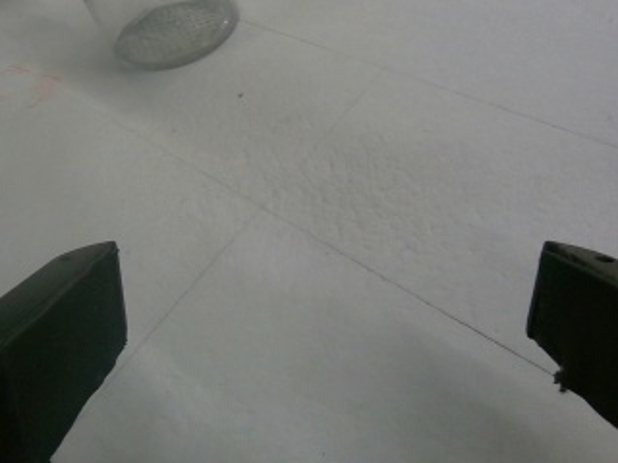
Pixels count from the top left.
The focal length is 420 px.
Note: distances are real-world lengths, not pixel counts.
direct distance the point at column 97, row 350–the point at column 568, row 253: 3.6 inches
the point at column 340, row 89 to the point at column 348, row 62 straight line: 0.8 inches
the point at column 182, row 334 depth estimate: 5.7 inches
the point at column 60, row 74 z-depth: 8.9 inches
